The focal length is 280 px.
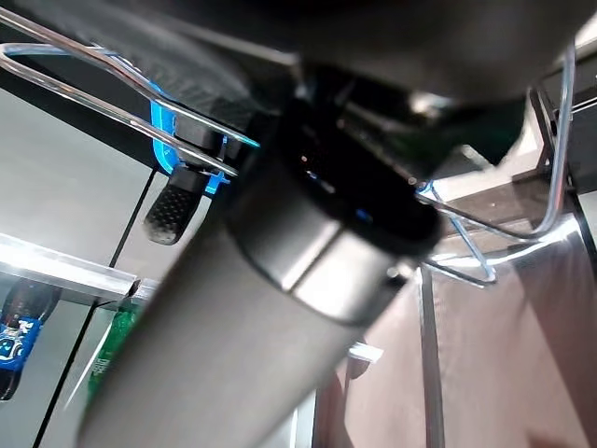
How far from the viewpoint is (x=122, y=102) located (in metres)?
0.62

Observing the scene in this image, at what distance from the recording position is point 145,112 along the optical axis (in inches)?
25.26

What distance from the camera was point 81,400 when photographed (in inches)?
24.35

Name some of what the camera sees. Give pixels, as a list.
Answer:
- wire handles [100,105]

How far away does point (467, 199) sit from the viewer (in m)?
0.94
